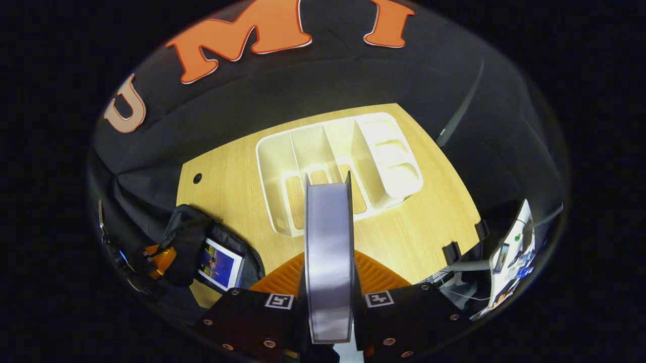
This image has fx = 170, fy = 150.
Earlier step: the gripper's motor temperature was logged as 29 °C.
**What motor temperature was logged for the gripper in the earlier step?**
29 °C

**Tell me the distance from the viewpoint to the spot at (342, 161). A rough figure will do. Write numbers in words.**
Fifty centimetres

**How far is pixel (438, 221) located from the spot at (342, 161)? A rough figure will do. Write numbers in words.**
Thirty-seven centimetres

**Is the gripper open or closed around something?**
Closed around a grey object

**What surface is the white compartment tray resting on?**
A light wooden table

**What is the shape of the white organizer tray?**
It is roughly rectangular with rounded corners and is divided into compartments.

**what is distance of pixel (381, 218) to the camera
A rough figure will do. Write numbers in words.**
Forty-one centimetres

